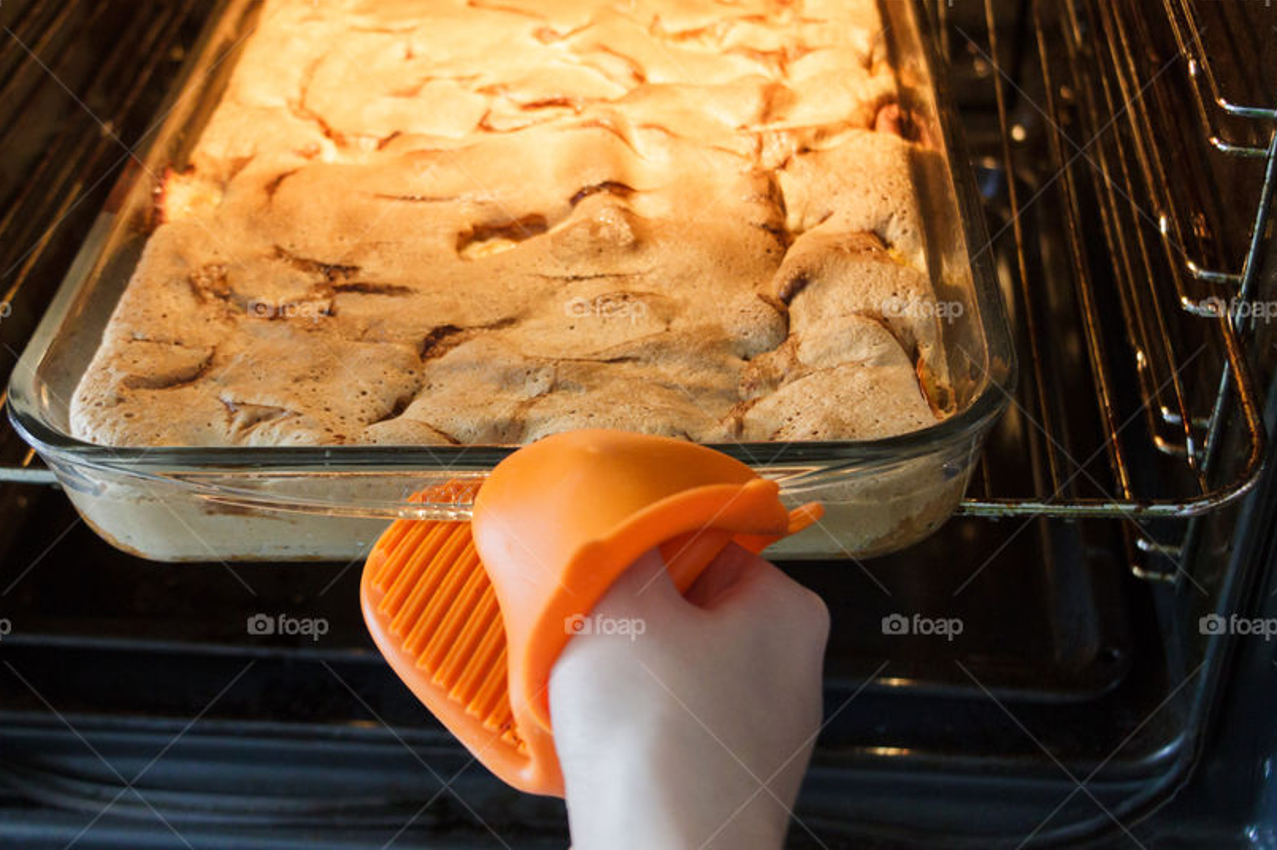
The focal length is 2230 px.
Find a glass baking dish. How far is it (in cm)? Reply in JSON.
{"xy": [381, 479], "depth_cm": 61.3}
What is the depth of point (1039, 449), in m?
0.803
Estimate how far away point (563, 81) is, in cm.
79.6
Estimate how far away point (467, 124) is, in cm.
78.1
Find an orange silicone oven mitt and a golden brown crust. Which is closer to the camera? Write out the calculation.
Orange silicone oven mitt: at (549, 576), depth ≈ 52.0 cm
Golden brown crust: at (535, 210), depth ≈ 73.4 cm
Comparison: 52.0 < 73.4
Closer to the camera: orange silicone oven mitt
